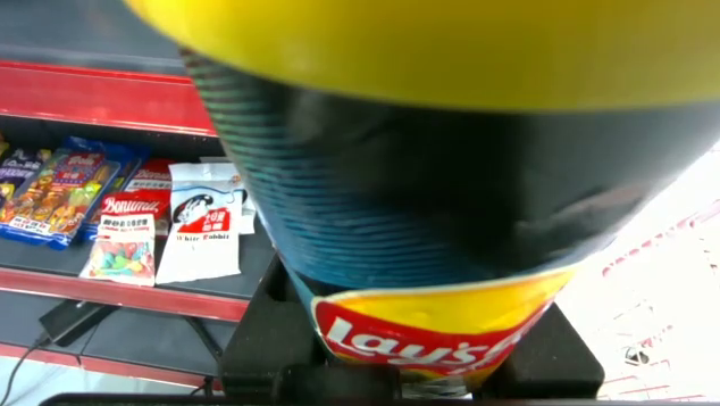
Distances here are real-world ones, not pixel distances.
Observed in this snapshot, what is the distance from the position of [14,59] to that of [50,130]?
0.637m

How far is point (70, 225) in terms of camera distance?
648mm

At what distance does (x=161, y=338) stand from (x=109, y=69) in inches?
35.24

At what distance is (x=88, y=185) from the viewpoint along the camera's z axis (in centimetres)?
69.5

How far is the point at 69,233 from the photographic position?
64.1 centimetres

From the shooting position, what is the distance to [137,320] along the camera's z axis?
985 mm

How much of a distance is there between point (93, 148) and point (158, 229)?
27.3cm

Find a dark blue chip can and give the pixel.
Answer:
(450,204)

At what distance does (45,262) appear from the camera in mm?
633

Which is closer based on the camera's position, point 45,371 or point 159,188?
point 159,188

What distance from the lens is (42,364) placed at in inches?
38.54

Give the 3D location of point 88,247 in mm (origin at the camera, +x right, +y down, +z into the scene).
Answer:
(-477, 78, 645)

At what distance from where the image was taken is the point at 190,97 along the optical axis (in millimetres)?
262

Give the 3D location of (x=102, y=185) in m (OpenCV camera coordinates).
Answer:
(-0.487, -0.032, 0.697)

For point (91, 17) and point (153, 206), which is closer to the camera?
point (91, 17)

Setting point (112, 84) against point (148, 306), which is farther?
point (148, 306)

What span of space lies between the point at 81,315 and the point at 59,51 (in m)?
0.937

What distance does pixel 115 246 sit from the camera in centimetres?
63.0
